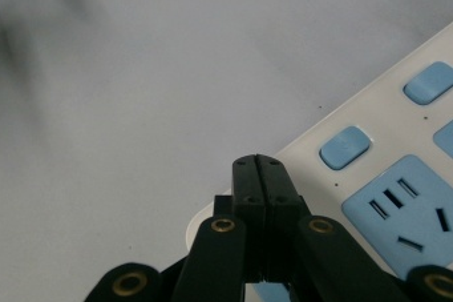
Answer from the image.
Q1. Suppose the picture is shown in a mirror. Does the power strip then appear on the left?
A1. yes

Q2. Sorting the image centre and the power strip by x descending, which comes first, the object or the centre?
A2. the object

